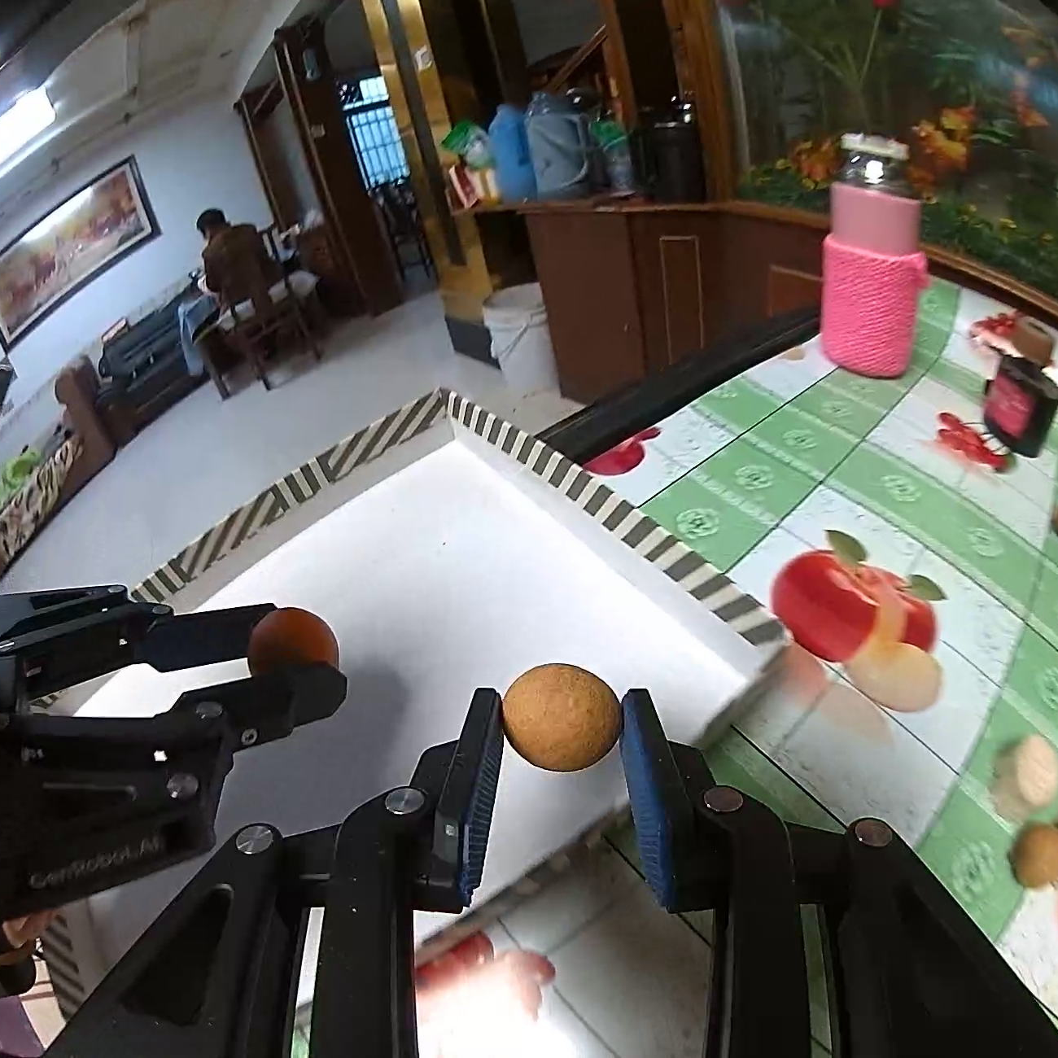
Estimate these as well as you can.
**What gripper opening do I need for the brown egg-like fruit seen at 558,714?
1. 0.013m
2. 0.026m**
2.

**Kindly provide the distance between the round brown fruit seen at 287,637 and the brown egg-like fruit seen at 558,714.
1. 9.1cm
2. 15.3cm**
1.

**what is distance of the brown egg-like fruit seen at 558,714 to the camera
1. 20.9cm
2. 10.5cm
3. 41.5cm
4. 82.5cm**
2.

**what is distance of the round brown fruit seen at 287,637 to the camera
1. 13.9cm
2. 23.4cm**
1.

